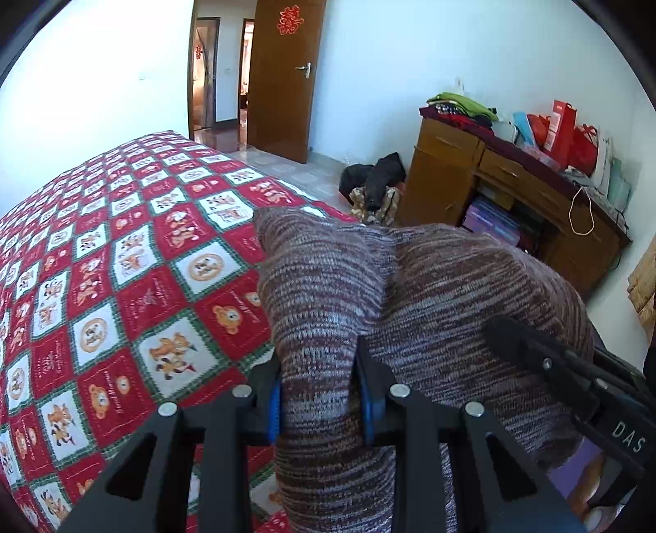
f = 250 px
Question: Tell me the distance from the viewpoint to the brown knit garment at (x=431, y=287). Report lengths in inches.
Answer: about 6.1 in

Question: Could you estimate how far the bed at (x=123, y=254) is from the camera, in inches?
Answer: about 12.7 in

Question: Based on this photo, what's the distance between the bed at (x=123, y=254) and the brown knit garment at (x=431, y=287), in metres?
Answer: about 0.437 m

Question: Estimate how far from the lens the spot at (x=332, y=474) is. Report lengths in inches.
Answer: about 2.9 in

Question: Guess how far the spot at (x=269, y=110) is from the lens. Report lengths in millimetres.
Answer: about 2246 mm

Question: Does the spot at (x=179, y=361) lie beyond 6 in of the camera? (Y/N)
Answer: Y

